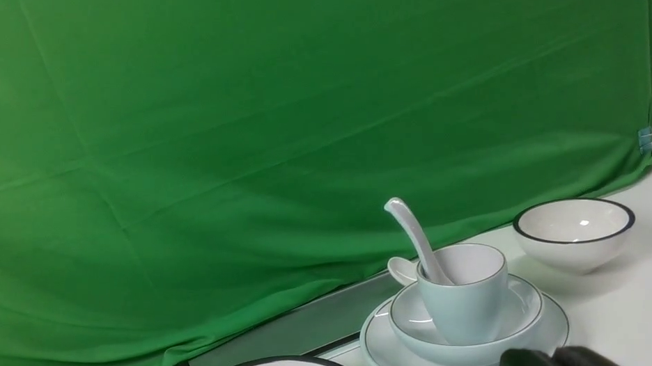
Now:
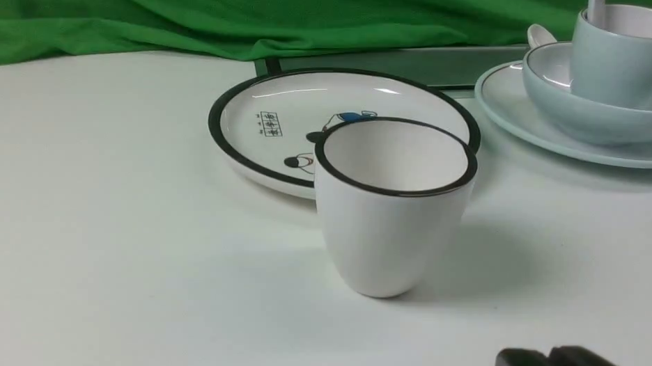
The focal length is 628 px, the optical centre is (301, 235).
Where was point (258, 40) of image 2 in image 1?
[165, 350]
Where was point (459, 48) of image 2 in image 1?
[339, 291]
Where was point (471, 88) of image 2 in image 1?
[358, 338]
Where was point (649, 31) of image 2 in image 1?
[475, 263]
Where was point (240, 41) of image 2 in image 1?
[150, 355]
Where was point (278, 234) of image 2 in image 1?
out of view
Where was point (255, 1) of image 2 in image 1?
[153, 318]
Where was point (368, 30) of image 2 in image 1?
[257, 307]
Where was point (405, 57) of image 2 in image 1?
[298, 318]
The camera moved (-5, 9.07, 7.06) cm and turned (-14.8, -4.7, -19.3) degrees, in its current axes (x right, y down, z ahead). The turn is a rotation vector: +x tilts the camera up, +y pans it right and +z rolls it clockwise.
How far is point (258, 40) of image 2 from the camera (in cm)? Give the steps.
Match in image 1: (165, 350)
Lens distortion: small
Corrected for the turn = (165, 350) rotated by (14.8, 4.7, 19.3) degrees = (215, 147)
Shift in y = 147 − 40 = 107 px
Pixels from centre = 147 − 235 = -88 px
Depth = (focal length × move down − pixels from centre × move ahead) ÷ shift = (628 × 9.07 − (-88) × 7.06) ÷ 107 = (5695.96 − (-621.28)) ÷ 107 = 6317.24 ÷ 107 = 59.0 cm
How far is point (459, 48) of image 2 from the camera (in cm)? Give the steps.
Match in image 1: (339, 291)
Lens distortion: small
Corrected for the turn = (339, 291) rotated by (14.8, 4.7, 19.3) degrees = (397, 149)
Shift in y = 149 − 48 = 101 px
Pixels from centre = 149 − 235 = -86 px
Depth = (focal length × move down − pixels from centre × move ahead) ÷ shift = (628 × 9.07 − (-86) × 7.06) ÷ 101 = (5695.96 − (-607.16)) ÷ 101 = 6303.12 ÷ 101 = 62.4 cm
